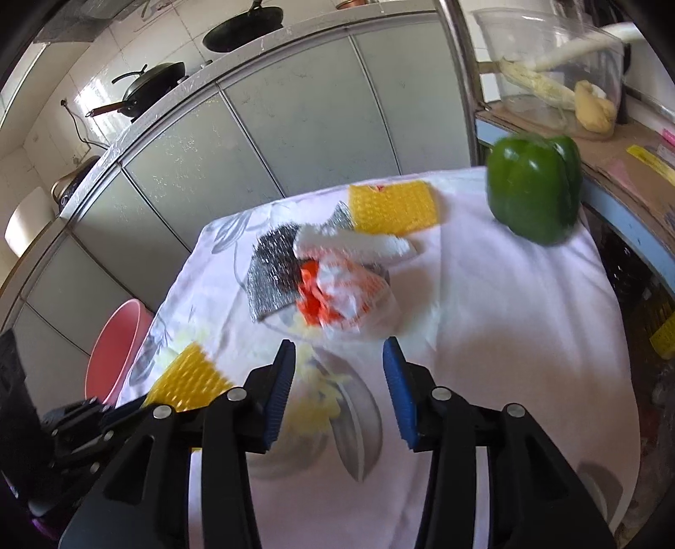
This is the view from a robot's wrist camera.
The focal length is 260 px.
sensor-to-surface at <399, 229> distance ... 23 cm
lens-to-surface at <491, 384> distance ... 13 cm
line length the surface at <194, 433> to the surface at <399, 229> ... 21 cm
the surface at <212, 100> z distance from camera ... 53 cm
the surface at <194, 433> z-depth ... 6 cm
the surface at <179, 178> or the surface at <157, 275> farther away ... the surface at <157, 275>
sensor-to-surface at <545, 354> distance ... 12 cm
